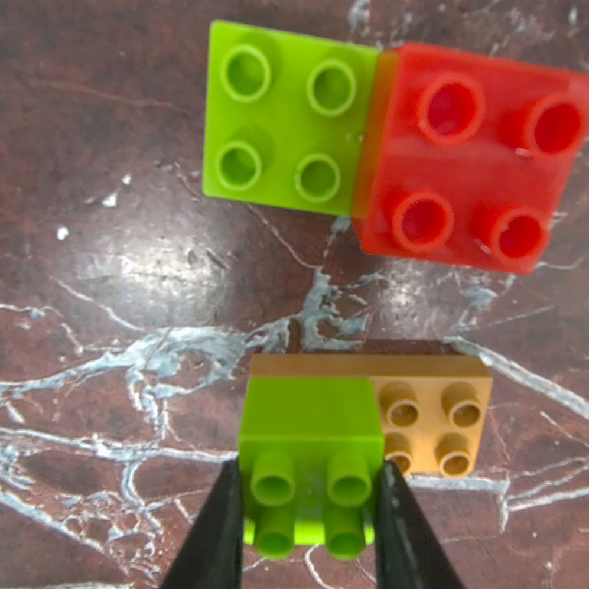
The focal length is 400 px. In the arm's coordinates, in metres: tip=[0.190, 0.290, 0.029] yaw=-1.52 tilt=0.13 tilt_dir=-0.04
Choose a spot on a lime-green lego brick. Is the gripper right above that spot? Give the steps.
Lime-green lego brick: pixel (311, 414)
Spot straight below the gripper: (308, 480)
Offset right in the picture: about 0.000 m
Offset up in the picture: about 0.017 m
Picture right, in the arm's axes = (cos(yaw), sin(yaw)) = (cos(-1.52), sin(-1.52)) = (0.051, -0.999)
Picture up, in the arm's axes = (-sin(yaw), cos(yaw)) = (0.999, 0.051)
Move = offset right * picture right + offset up * picture up = 0.000 * (0.051, -0.999) + 0.017 * (0.999, 0.051) = (0.017, 0.001) m
Goal = tip + move = (0.190, 0.290) + (0.017, 0.001) = (0.207, 0.291) m
Length of the move = sqrt(0.017^2 + 0.001^2) = 0.017 m
Lined up (within 0.02 m)? 0.017 < 0.02, so yes
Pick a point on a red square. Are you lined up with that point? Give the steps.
Red square: pixel (480, 150)
Spot straight below the gripper: (308, 480)
Offset right in the picture: about 0.027 m
Offset up in the picture: about 0.073 m
Picture right, in the arm's axes = (cos(yaw), sin(yaw)) = (cos(-1.52), sin(-1.52)) = (0.051, -0.999)
Picture up, in the arm's axes = (-sin(yaw), cos(yaw)) = (0.999, 0.051)
Move = offset right * picture right + offset up * picture up = 0.027 * (0.051, -0.999) + 0.073 * (0.999, 0.051) = (0.074, -0.023) m
Goal = tip + move = (0.190, 0.290) + (0.074, -0.023) = (0.264, 0.267) m
Length of the move = sqrt(0.074^2 + (-0.023)^2) = 0.077 m
Lined up (within 0.02 m)? 0.077 >= 0.02, so no
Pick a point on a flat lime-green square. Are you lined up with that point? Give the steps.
Flat lime-green square: pixel (285, 114)
Spot straight below the gripper: (308, 480)
Offset right in the picture: about -0.005 m
Offset up in the picture: about 0.076 m
Picture right, in the arm's axes = (cos(yaw), sin(yaw)) = (cos(-1.52), sin(-1.52)) = (0.051, -0.999)
Picture up, in the arm's axes = (-sin(yaw), cos(yaw)) = (0.999, 0.051)
Move = offset right * picture right + offset up * picture up = -0.005 * (0.051, -0.999) + 0.076 * (0.999, 0.051) = (0.076, 0.009) m
Goal = tip + move = (0.190, 0.290) + (0.076, 0.009) = (0.266, 0.299) m
Length of the move = sqrt(0.076^2 + 0.009^2) = 0.077 m
Lined up (within 0.02 m)? 0.077 >= 0.02, so no
